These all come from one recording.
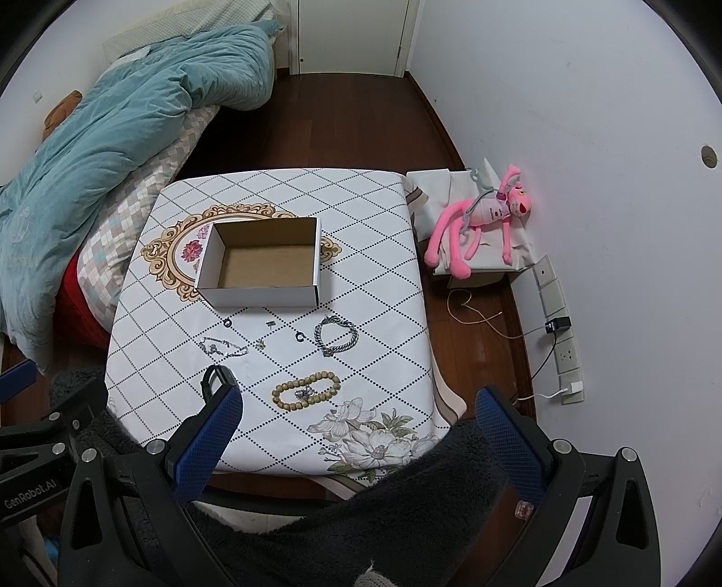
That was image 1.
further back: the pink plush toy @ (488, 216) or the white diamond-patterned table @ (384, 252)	The pink plush toy
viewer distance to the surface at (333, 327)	41.5 cm
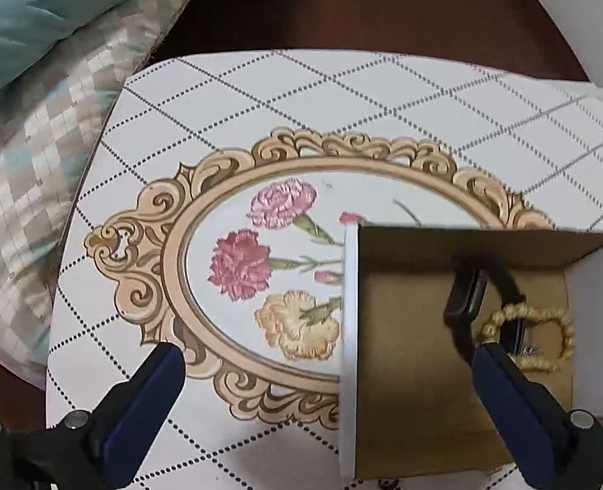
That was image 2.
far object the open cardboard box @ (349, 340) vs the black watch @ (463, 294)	The black watch
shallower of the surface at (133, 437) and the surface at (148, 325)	The surface at (133, 437)
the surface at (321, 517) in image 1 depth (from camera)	28.8 cm
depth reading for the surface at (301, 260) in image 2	23.2 cm
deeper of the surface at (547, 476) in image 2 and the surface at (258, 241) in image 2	The surface at (258, 241) in image 2
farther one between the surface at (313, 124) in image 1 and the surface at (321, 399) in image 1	The surface at (313, 124) in image 1
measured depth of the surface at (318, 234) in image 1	39.1 cm
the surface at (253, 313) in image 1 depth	41.1 cm
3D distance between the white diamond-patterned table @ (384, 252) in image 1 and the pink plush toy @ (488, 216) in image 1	52.5 cm
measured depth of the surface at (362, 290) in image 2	21.9 cm
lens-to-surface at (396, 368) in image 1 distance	39.9 cm
